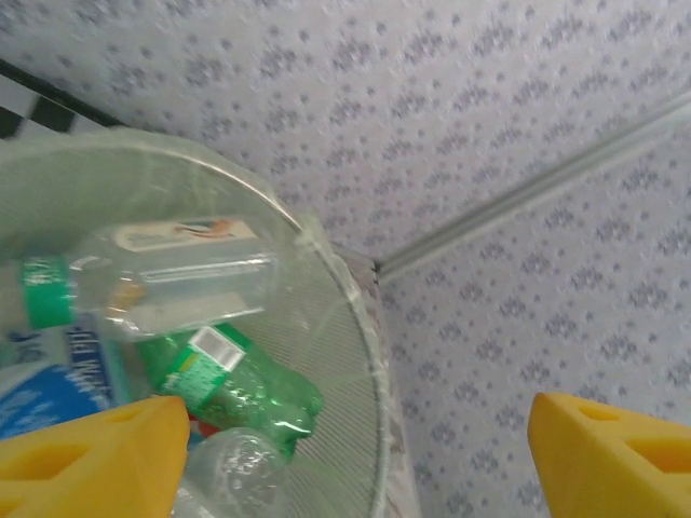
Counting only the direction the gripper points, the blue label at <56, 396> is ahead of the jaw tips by eighty-five millimetres.
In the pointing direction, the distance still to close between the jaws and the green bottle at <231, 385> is one hundred thirty-four millimetres.
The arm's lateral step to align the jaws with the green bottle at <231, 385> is seventy-seven millimetres left.
